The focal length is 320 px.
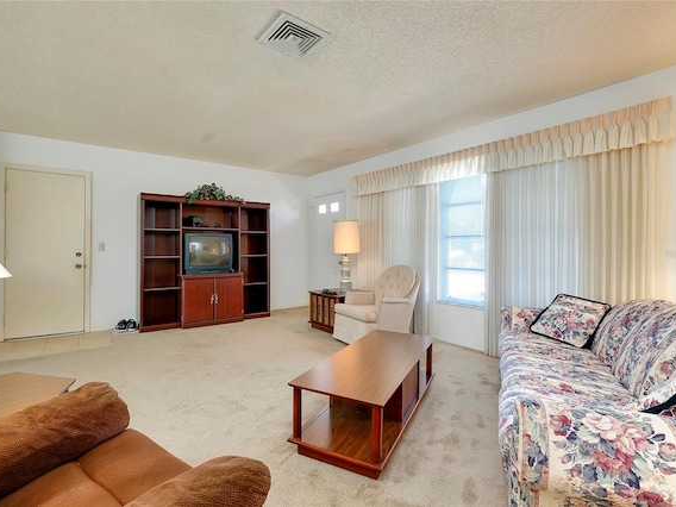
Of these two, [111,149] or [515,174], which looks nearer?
[515,174]

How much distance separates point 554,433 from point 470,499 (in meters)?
0.65

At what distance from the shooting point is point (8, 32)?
195 cm

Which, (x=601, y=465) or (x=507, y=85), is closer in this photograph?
(x=601, y=465)

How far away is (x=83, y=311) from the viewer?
4151mm

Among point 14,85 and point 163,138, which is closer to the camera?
point 14,85

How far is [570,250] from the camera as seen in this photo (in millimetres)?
2934

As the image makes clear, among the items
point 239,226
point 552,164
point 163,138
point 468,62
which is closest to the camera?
point 468,62

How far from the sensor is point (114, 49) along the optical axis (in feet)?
6.96

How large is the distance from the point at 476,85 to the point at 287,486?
3.13 m

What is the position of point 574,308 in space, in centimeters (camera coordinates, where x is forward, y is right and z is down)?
(256, 185, 44)

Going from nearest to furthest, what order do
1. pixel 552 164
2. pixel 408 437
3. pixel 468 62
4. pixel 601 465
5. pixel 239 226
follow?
pixel 601 465 < pixel 408 437 < pixel 468 62 < pixel 552 164 < pixel 239 226

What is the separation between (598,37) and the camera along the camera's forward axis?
83.1 inches

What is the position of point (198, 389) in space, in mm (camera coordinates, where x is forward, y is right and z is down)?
(2538, -1147, 1112)

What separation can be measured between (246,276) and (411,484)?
15.1 feet

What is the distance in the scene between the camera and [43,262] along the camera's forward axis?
12.8 ft

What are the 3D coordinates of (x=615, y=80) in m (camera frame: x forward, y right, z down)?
(2.66, 2.26, -1.41)

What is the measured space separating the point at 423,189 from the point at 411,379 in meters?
2.54

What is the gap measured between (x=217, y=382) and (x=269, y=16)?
2.72m

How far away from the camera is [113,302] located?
4359 millimetres

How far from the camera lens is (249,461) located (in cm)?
69

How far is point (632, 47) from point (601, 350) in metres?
2.07

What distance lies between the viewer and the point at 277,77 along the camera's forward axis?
8.36ft
